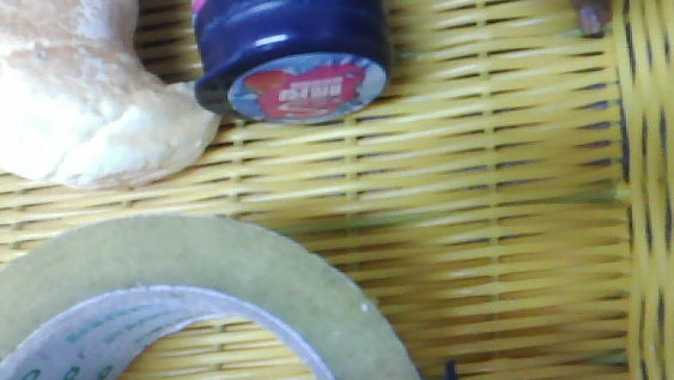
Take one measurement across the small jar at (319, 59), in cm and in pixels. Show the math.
Physical span ≈ 4.6 cm
Endpoints: (202, 59), (390, 59)
Span in pixels = 390 − 202 = 188 px
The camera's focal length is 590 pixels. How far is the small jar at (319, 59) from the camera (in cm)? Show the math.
Distance from the camera = focal length × physical span / span in pixels = 590 × 4.6 / 188 = 14.4 cm
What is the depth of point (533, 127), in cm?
17.1
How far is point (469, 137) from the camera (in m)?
0.172
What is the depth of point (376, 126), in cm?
17.5
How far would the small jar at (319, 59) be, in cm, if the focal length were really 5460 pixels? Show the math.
Distance from the camera = focal length × physical span / span in pixels = 5460 × 4.6 / 188 = 133.6 cm
